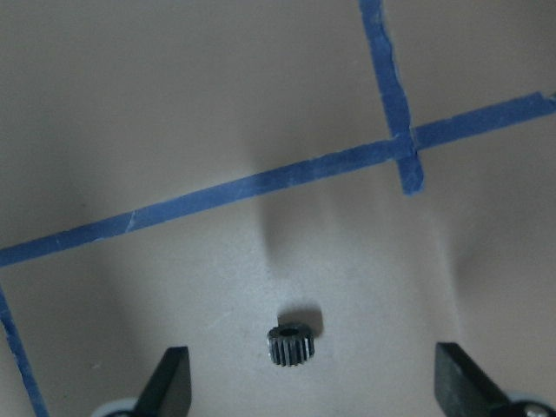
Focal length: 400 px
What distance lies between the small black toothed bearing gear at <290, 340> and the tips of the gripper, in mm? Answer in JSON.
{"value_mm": 28}
